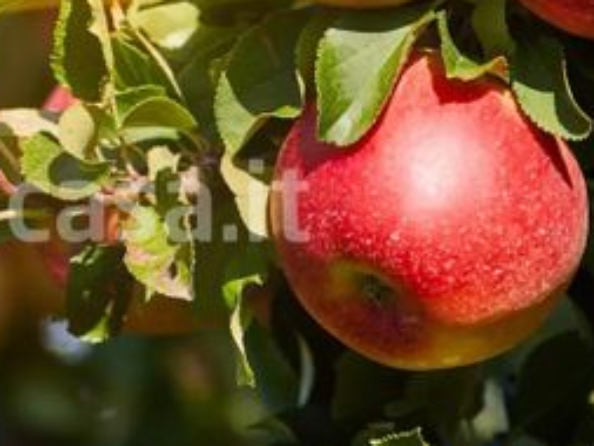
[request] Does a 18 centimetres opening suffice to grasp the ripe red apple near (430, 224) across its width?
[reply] Yes
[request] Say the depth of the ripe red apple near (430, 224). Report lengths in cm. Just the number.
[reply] 70.8
